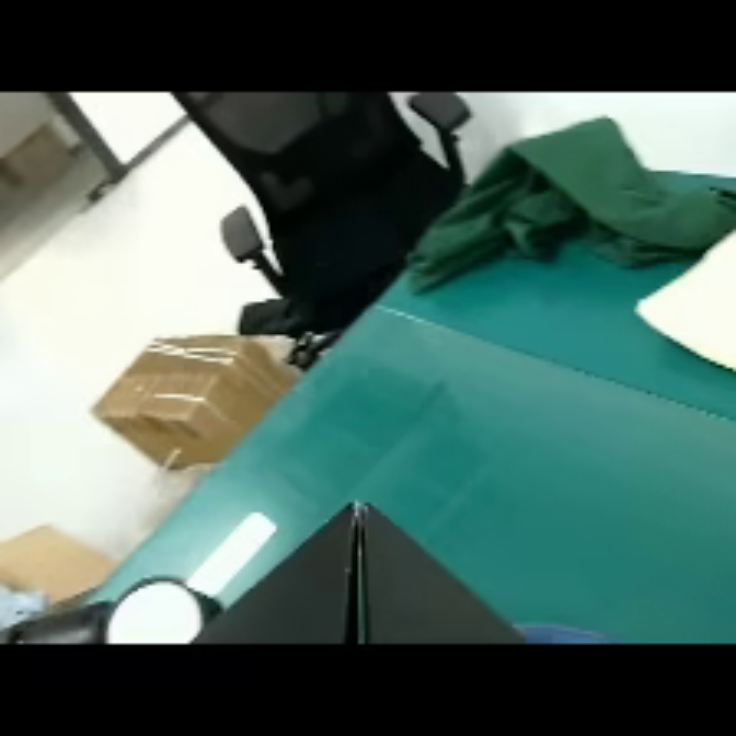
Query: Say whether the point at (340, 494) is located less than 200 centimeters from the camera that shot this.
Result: yep
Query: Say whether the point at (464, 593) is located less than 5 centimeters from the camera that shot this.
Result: nope
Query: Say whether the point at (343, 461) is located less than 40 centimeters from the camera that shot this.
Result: nope
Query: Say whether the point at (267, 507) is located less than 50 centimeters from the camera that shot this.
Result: nope
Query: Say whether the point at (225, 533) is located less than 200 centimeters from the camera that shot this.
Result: yep
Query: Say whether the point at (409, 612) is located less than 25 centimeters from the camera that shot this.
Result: yep
